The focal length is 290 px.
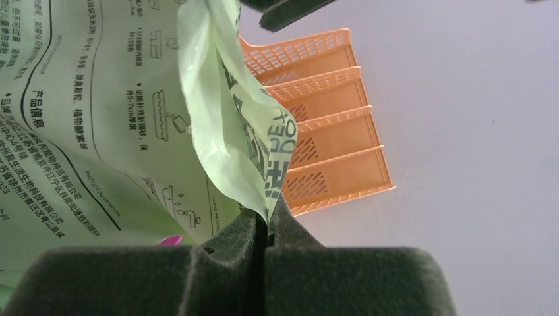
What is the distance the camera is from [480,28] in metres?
0.584

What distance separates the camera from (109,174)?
17.0cm

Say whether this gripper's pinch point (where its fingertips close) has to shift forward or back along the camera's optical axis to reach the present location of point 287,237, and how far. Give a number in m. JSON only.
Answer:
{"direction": "back", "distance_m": 0.065}

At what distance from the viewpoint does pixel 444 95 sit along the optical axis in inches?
23.51

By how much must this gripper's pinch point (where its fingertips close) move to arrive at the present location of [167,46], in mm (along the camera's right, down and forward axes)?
(-68, -92, 34)

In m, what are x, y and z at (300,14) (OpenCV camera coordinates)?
(0.014, -0.106, 0.208)

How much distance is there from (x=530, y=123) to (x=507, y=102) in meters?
0.058

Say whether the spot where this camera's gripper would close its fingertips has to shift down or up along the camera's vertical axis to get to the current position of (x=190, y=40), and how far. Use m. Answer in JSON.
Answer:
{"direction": "up", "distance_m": 0.072}

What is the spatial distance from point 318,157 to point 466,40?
39.3 cm

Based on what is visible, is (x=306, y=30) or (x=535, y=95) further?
(x=306, y=30)

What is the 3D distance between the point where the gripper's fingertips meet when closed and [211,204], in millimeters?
39

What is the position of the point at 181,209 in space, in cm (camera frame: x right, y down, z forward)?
(-5.8, 2.9, 16.7)

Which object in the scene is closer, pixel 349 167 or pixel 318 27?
pixel 349 167

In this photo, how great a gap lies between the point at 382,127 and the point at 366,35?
21.4 centimetres

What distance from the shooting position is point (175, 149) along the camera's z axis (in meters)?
0.171

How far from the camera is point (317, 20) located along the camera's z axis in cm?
68.2

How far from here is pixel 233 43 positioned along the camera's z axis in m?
0.129

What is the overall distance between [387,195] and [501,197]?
0.216 m

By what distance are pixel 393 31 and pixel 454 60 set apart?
14.3 centimetres

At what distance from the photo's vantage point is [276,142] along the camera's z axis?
12.1 cm

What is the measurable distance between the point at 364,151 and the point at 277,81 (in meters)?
0.259

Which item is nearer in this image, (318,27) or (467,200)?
(467,200)

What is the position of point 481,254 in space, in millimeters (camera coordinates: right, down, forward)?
(401, 190, 566)

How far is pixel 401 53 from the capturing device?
625 mm

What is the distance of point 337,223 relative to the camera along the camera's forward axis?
2.128 feet
